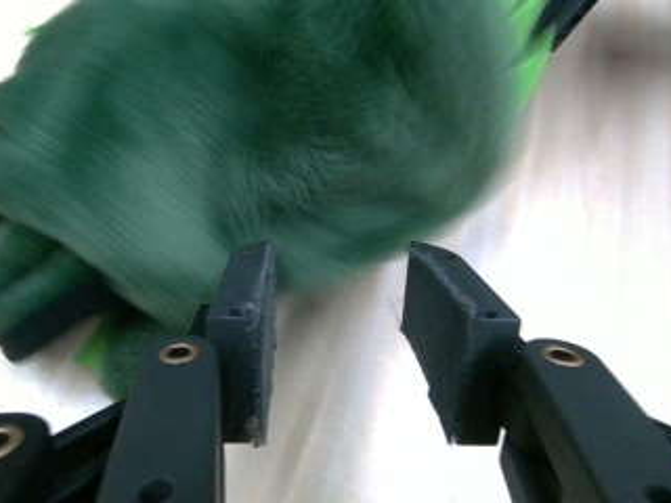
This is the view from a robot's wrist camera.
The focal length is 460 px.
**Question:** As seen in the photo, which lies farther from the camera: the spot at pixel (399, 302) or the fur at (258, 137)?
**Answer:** The spot at pixel (399, 302)

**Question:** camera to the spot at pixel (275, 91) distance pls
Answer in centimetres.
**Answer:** 12.1 centimetres

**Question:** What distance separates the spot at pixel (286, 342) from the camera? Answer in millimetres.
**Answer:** 152 millimetres

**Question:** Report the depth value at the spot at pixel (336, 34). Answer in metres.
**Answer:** 0.113 metres

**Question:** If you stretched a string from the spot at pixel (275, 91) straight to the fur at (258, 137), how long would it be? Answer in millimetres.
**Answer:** 13 millimetres

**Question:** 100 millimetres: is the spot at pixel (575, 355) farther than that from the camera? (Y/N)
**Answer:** N

